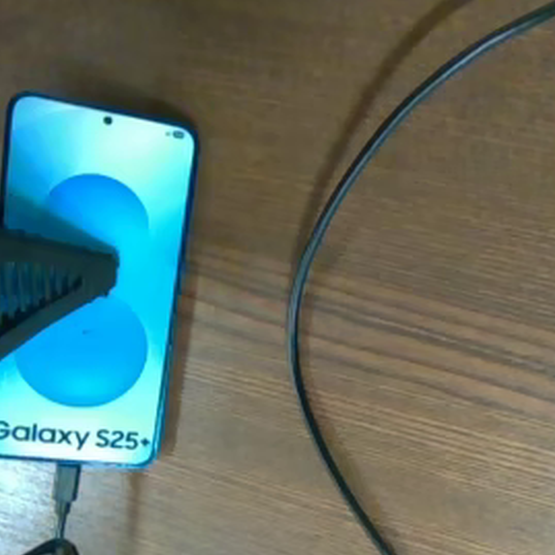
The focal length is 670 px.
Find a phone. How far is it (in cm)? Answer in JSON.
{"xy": [98, 161], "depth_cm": 27.8}
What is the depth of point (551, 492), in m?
0.277
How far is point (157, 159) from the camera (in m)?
0.285
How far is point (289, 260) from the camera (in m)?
0.293
